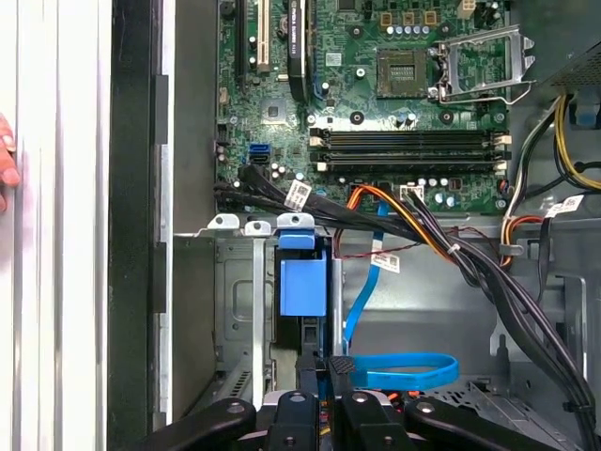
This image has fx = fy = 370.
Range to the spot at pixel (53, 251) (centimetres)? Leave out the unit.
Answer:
34.8
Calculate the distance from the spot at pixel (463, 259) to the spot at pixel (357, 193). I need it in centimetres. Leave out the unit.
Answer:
8.9
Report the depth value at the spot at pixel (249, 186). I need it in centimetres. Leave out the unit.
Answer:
29.1
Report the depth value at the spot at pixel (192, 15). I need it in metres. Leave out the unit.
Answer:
0.260
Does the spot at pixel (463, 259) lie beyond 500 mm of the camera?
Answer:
No
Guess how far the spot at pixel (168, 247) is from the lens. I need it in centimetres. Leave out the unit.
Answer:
17.0
